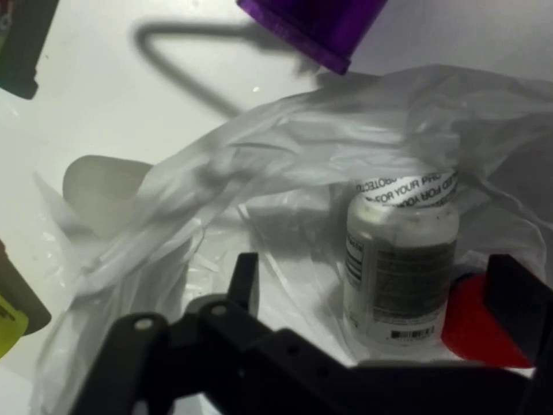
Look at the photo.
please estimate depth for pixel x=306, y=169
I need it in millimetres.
183 millimetres
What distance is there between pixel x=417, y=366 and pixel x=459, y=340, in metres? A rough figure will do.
0.10 metres
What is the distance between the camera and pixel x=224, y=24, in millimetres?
175 millimetres
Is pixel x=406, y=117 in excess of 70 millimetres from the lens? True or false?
true
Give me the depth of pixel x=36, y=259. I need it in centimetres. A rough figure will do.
23 centimetres
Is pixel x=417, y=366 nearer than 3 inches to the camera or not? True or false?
false
